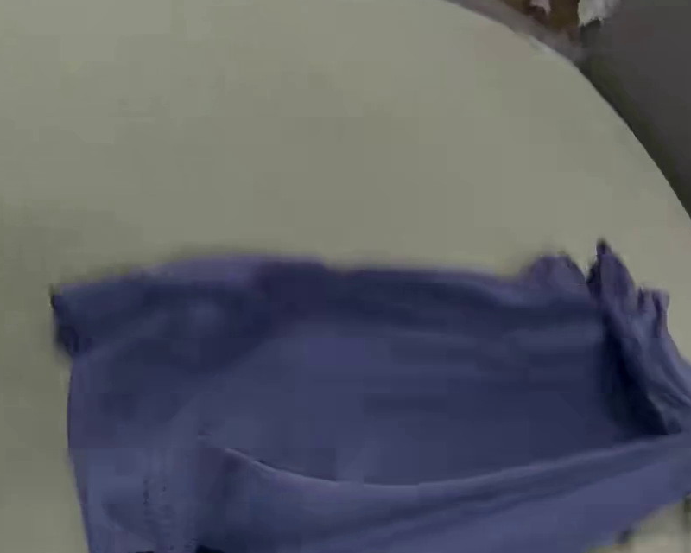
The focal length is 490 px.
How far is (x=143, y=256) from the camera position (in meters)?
0.29

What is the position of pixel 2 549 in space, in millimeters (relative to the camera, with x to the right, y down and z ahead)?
(-150, 127, 162)

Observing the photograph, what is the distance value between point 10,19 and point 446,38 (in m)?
0.68

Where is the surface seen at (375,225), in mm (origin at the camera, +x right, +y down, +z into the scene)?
(25, -42, 408)

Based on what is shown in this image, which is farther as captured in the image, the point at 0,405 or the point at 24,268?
the point at 24,268

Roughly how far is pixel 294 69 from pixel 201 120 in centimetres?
16.4

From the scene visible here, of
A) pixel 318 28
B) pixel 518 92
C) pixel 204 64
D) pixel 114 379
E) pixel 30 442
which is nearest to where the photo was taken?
pixel 30 442

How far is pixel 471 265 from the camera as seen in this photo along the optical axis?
437mm

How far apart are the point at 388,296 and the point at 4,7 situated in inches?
19.71

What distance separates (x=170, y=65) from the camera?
17.01 inches

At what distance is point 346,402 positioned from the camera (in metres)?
0.30

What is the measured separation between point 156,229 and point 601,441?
0.33 meters

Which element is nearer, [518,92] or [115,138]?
[115,138]

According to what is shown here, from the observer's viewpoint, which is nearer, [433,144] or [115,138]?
[115,138]

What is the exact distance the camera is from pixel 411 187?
464 millimetres

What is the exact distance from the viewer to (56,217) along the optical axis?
0.915ft

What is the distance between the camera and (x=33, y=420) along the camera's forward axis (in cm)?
20.4

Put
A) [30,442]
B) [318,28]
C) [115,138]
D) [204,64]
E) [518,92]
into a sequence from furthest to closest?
[518,92] > [318,28] > [204,64] > [115,138] > [30,442]

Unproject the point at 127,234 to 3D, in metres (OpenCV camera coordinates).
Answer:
(-0.138, -0.030, 0.295)

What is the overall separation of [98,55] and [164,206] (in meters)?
0.21

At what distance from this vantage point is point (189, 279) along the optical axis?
28.6cm

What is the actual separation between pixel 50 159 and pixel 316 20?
0.45m

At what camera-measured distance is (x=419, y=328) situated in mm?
365
